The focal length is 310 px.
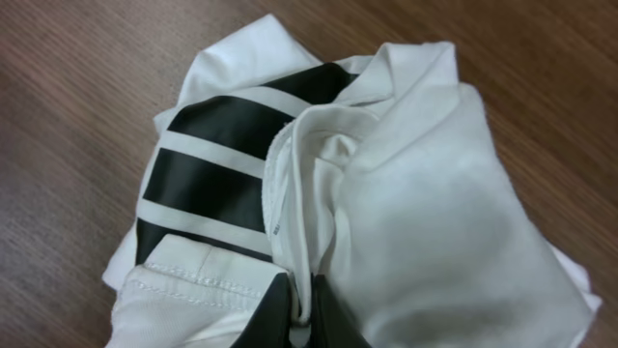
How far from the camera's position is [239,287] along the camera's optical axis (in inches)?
4.46

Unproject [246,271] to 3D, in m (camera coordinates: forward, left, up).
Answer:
(0.115, 0.022, -0.036)

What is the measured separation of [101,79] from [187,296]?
12.6 centimetres

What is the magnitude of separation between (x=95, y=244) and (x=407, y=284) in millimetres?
154

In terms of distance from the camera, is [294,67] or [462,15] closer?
[294,67]

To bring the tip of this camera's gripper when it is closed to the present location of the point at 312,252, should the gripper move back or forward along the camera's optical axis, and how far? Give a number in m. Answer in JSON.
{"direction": "forward", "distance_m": 0.023}

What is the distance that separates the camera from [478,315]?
4.81 inches

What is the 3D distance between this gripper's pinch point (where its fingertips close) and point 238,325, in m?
0.034

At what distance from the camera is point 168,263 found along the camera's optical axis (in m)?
0.115

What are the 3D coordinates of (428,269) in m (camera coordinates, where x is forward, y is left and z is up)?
(0.124, -0.048, -0.038)

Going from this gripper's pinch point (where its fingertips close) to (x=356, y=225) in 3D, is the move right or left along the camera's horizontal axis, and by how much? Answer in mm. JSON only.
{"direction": "right", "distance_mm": 20}

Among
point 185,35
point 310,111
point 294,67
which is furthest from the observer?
point 185,35

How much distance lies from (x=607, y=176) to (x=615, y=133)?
2.5cm

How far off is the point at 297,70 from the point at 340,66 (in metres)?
0.020

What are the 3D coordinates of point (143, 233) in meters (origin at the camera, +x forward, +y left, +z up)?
(0.120, 0.062, -0.023)

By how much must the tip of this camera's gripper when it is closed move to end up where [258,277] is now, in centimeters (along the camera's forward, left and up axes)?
(2.0, 1.7, -0.4)

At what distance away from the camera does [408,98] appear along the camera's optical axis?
12.8 cm

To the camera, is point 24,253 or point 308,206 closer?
point 308,206

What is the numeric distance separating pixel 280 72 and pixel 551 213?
0.166 m

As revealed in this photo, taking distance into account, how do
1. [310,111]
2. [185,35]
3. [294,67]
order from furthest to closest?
[185,35] > [294,67] > [310,111]

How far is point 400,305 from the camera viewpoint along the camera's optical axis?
122 mm

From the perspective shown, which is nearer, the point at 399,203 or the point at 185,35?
the point at 399,203

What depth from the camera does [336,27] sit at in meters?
0.171

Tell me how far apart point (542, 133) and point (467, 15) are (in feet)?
0.257

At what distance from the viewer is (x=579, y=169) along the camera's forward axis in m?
0.174

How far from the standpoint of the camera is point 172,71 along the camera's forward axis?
16.6 cm

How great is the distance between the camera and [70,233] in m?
0.160
